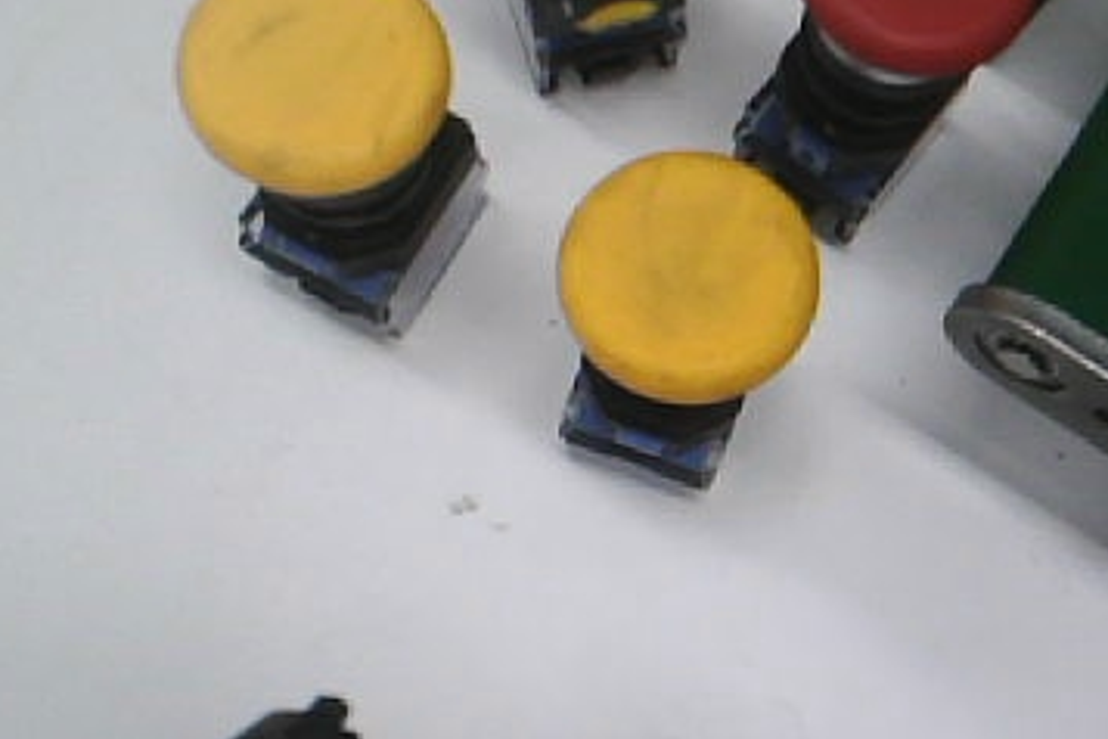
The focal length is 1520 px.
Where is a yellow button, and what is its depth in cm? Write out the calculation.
Position in the image: (315, 54)
Edge pixels: (178, 71), (451, 71)
Span in pixels = 451 − 178 = 273 px
True span ≈ 3.8 cm
Distance = focal length × true span ÷ span in pixels = 1520 × 3.8 ÷ 273 = 21.2 cm
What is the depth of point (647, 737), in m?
0.277
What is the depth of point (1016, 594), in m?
0.292
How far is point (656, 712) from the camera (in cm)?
27.8
